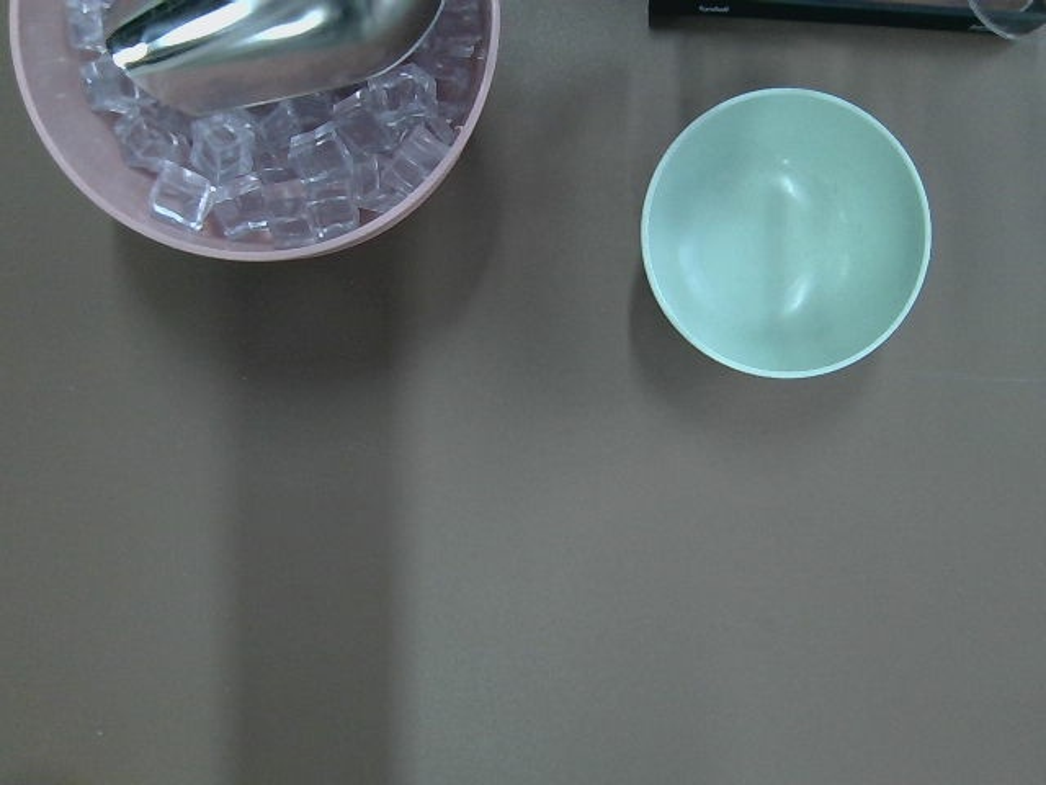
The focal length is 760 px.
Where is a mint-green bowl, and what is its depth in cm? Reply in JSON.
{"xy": [786, 211], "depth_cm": 40.3}
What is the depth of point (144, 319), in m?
0.401
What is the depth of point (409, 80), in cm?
33.7
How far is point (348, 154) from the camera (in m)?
0.350
